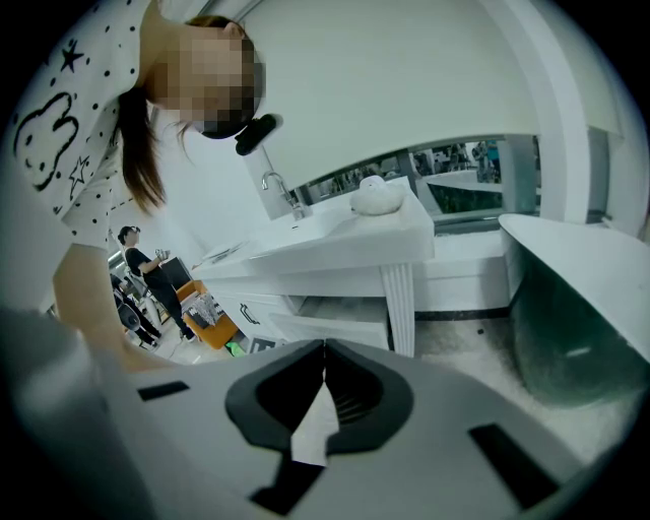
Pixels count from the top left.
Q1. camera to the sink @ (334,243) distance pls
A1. Estimated at 21.2cm.

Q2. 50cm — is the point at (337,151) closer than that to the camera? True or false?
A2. false

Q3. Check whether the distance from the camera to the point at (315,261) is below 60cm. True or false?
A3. true

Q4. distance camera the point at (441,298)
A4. That's 71.1cm.

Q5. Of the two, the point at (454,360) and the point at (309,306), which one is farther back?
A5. The point at (454,360) is more distant.

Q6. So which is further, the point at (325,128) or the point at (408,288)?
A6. Farther: the point at (325,128)

